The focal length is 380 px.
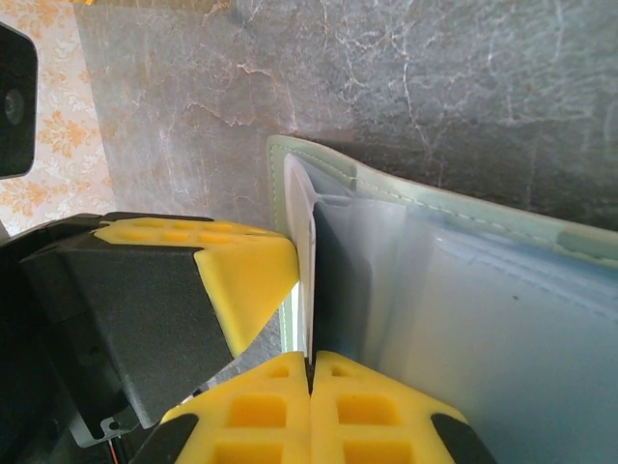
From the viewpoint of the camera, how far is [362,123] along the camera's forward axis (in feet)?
0.320

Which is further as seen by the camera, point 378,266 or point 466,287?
point 378,266

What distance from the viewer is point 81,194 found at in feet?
1.669

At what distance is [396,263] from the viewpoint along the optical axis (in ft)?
0.306

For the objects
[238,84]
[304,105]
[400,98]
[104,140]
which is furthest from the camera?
[104,140]

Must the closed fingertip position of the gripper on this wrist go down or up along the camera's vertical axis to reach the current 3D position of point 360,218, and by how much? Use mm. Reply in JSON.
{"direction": "up", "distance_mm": 38}

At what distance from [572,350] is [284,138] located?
9.9 cm

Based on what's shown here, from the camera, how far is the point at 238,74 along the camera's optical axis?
0.143 m

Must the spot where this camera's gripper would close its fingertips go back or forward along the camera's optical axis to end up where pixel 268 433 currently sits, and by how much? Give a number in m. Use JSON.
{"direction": "back", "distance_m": 0.035}

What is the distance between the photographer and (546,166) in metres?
0.065

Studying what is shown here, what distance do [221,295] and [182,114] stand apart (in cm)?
13.2

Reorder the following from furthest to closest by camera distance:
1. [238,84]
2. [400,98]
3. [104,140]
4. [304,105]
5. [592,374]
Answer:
[104,140]
[238,84]
[304,105]
[400,98]
[592,374]

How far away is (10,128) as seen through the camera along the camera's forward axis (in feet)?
0.377

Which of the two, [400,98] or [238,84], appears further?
[238,84]

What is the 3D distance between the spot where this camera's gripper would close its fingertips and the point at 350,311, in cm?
2.2

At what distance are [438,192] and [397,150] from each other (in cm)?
1.7

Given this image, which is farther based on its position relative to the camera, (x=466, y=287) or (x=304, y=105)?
(x=304, y=105)

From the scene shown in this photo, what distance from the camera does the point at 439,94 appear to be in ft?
0.255

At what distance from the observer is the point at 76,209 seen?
1.670 feet

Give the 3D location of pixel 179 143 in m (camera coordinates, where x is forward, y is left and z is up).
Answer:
(0.221, 0.079, 0.050)

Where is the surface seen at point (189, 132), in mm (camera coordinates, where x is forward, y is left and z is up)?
(201, 66, 51)

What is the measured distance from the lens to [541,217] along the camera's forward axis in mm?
65

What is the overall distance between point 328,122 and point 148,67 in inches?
6.99

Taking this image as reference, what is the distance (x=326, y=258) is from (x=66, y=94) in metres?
0.497

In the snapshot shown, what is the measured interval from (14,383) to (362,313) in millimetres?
91

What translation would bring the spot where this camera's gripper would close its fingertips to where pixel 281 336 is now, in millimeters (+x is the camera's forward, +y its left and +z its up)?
(74, 14, -13)

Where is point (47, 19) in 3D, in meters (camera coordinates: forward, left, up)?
(0.409, 0.290, 0.228)
